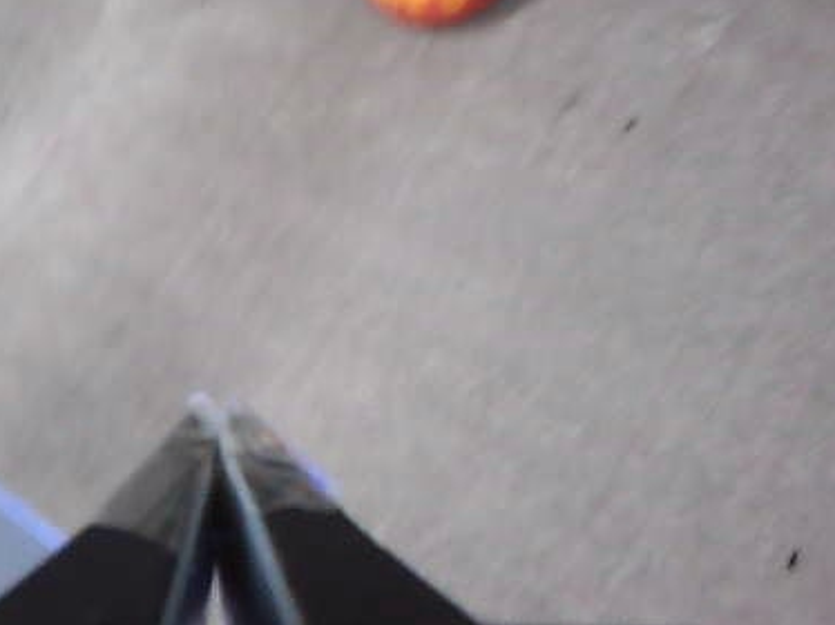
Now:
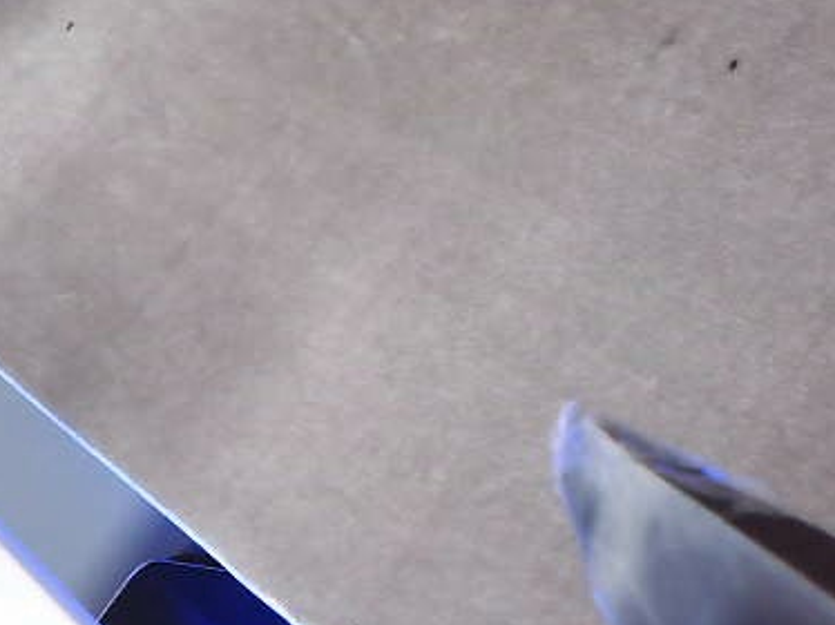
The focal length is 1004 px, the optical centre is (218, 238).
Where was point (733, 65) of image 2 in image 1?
[631, 125]
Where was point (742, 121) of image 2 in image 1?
[642, 176]
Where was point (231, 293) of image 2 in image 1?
[170, 367]
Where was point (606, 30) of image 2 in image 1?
[511, 97]
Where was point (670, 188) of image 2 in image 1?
[581, 242]
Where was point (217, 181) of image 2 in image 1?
[153, 259]
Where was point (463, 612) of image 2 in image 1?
out of view
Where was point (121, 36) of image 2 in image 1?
[55, 124]
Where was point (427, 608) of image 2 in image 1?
out of view
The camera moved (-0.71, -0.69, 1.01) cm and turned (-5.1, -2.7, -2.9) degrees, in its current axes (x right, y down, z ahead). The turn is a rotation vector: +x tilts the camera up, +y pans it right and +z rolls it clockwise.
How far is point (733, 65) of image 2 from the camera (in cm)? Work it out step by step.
In image 1: (631, 125)
Lens distortion: small
Without the rotation = (631, 125) rotated by (5.1, 2.7, 2.9) degrees = (701, 53)
Disparity in x = 701 - 733 = -32 px
Pixels from centre = 701 - 218 = 483 px
Depth = (focal length · move right - pixels from centre · move ahead) / disparity = (1004 · (-0.71) - 483 · 1.01) / (-32) = (-712.84 - 487.83) / (-32) = -1200.67 / (-32) = 37.5 cm
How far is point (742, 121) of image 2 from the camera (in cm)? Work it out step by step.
In image 1: (642, 176)
Lens distortion: small
Without the rotation = (642, 176) rotated by (5.1, 2.7, 2.9) degrees = (708, 107)
Disparity in x = 708 - 742 = -34 px
Pixels from centre = 708 - 218 = 490 px
Depth = (focal length · move right - pixels from centre · move ahead) / disparity = (1004 · (-0.71) - 490 · 1.01) / (-34) = (-712.84 - 494.9) / (-34) = -1207.74 / (-34) = 35.5 cm
